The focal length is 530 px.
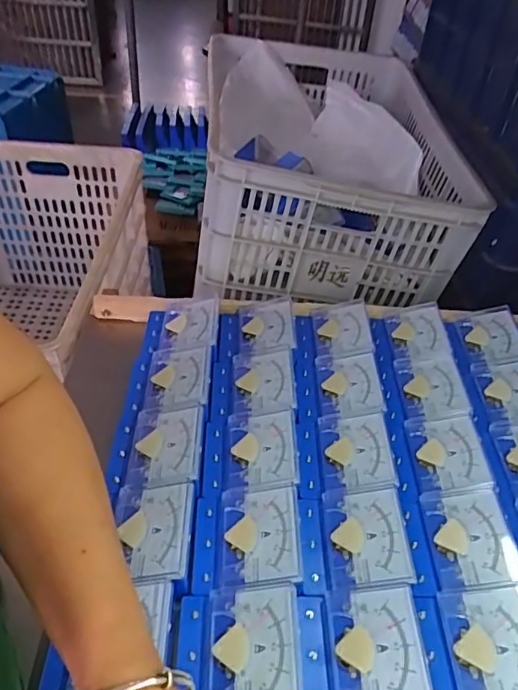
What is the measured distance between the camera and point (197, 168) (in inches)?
65.26

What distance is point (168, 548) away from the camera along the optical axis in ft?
1.465

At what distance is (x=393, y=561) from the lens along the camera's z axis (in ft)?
1.478

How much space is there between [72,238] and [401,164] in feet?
2.337

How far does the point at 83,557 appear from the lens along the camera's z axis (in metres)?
0.276

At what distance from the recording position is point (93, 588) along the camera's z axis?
269 millimetres

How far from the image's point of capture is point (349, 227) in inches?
30.19

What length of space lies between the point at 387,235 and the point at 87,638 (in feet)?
2.151

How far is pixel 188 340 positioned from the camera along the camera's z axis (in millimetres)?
632

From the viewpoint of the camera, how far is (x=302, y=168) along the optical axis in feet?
2.465

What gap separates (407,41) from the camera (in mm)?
1509

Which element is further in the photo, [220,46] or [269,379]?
[220,46]

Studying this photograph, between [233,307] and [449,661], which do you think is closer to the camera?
[449,661]

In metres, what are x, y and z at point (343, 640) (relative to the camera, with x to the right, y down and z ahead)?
(0.065, 0.228, 0.411)

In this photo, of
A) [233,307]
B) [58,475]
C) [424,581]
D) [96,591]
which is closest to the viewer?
[96,591]

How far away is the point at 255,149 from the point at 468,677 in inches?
29.02

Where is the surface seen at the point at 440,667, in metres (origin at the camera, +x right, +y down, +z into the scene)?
(0.140, 0.249, 0.413)

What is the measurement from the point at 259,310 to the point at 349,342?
0.121 m

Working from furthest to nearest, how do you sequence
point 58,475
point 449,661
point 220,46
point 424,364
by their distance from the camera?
point 220,46 > point 424,364 > point 449,661 > point 58,475

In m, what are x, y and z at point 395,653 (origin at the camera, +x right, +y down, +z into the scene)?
(0.103, 0.232, 0.402)

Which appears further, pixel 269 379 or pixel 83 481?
pixel 269 379

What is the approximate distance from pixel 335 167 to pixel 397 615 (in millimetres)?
896

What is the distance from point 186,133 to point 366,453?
1.533m
